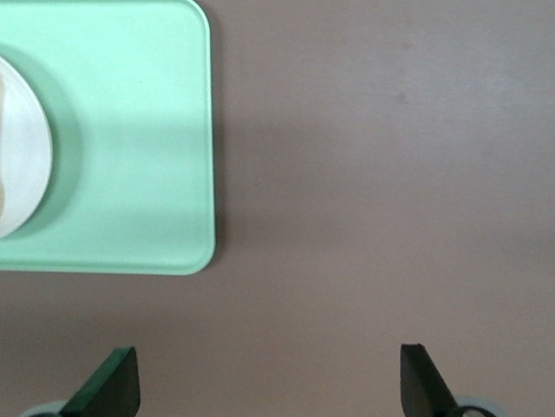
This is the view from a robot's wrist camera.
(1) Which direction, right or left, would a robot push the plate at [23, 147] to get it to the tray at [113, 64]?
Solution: right
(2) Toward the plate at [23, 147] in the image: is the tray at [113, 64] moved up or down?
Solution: down
